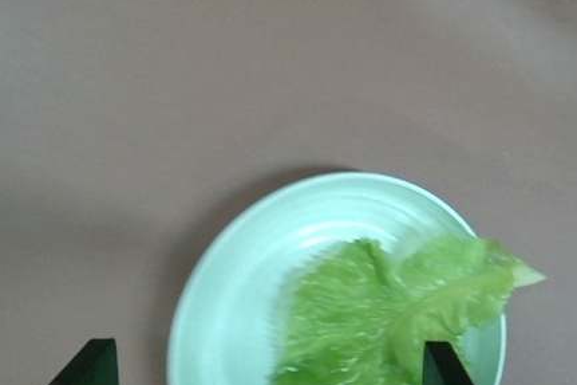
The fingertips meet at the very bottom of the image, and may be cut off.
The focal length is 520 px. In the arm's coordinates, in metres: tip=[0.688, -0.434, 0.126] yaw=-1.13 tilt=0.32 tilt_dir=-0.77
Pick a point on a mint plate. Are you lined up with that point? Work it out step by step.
Mint plate: pixel (226, 329)
Going straight down, the gripper lands at: (219, 297)
Offset right in the image ≈ 0.004 m
Offset up in the image ≈ -0.019 m
Image right, in the arm's axes = (cos(yaw), sin(yaw)) = (cos(-1.13), sin(-1.13)) = (0.427, -0.904)
Image up, in the arm's axes = (-sin(yaw), cos(yaw)) = (0.904, 0.427)
Move = offset right · image right + offset up · image up = 0.004 · (0.427, -0.904) + (-0.019) · (0.904, 0.427) = (-0.015, -0.012) m
Target = tip + move = (0.688, -0.434) + (-0.015, -0.012) = (0.673, -0.446) m
Length of the move = √((-0.015)² + (-0.012)²) = 0.019 m
Lined up (within 0.02 m)? 0.019 < 0.02, so yes
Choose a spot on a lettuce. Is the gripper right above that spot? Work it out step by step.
Lettuce: pixel (386, 336)
Going straight down, the gripper lands at: (219, 297)
Offset right in the image ≈ 0.096 m
Offset up in the image ≈ -0.030 m
Image right, in the arm's axes = (cos(yaw), sin(yaw)) = (cos(-1.13), sin(-1.13)) = (0.427, -0.904)
Image up, in the arm's axes = (-sin(yaw), cos(yaw)) = (0.904, 0.427)
Move = offset right · image right + offset up · image up = 0.096 · (0.427, -0.904) + (-0.030) · (0.904, 0.427) = (0.014, -0.100) m
Target = tip + move = (0.688, -0.434) + (0.014, -0.100) = (0.702, -0.534) m
Length of the move = √(0.014² + (-0.100)²) = 0.101 m
Lined up (within 0.02 m)? 0.101 ≥ 0.02, so no
